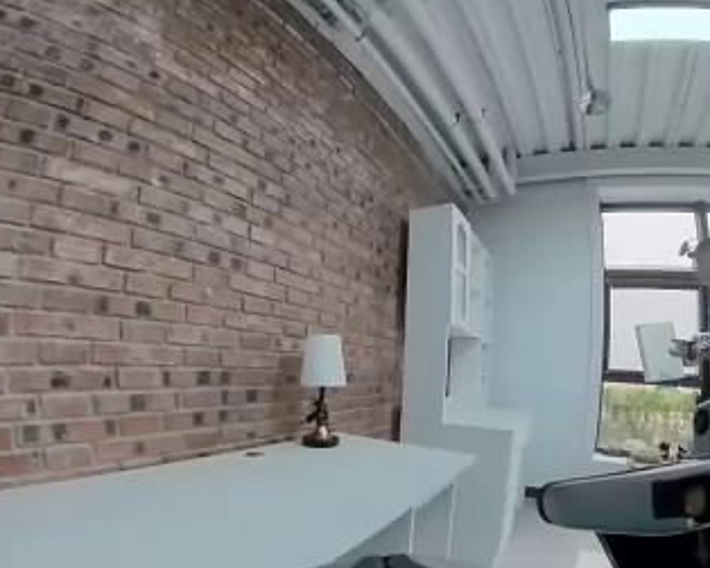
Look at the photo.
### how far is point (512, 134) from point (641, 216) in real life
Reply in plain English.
A string stretched from point (641, 216) to point (512, 134) would measure 1.41 m.

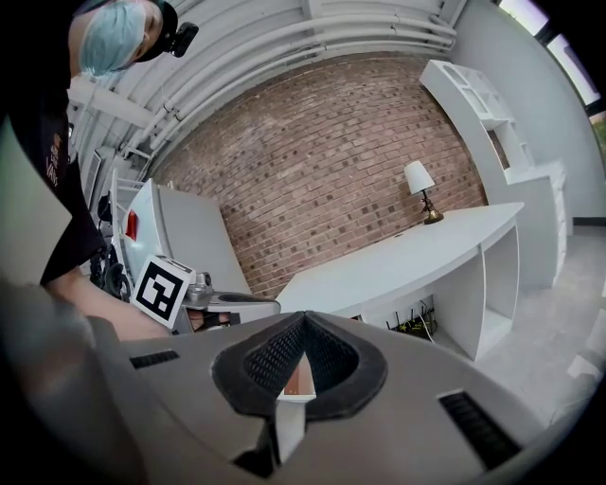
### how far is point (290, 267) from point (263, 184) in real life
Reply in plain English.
A string stretched from point (263, 184) to point (290, 267) would measure 0.67 m.

